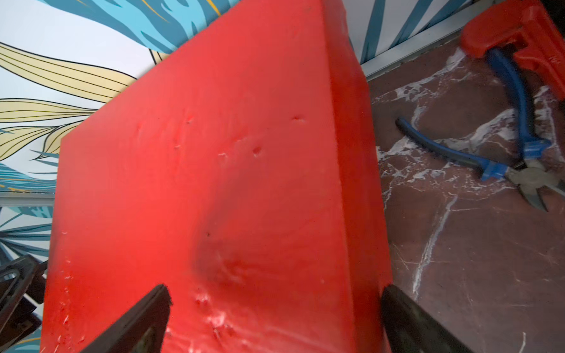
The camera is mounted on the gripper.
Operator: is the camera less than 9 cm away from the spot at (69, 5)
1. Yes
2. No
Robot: 2. No
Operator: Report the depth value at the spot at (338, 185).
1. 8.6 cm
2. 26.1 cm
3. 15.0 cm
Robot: 1. 8.6 cm
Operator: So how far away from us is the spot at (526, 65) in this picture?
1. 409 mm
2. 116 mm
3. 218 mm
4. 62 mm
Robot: 3. 218 mm
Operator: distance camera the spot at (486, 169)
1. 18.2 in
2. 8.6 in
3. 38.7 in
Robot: 2. 8.6 in
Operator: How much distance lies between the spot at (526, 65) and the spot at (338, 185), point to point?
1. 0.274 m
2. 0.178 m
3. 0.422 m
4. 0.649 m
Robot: 1. 0.274 m
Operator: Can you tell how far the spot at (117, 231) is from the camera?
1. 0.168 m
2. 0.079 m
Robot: 1. 0.168 m
